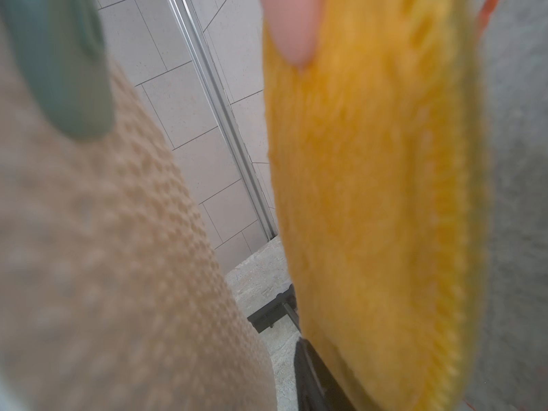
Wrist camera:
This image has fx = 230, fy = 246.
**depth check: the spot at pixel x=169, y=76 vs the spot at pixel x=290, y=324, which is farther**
spot at pixel x=169, y=76

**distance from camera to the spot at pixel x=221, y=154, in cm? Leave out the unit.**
57.2

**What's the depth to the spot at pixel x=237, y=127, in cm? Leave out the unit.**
54.9

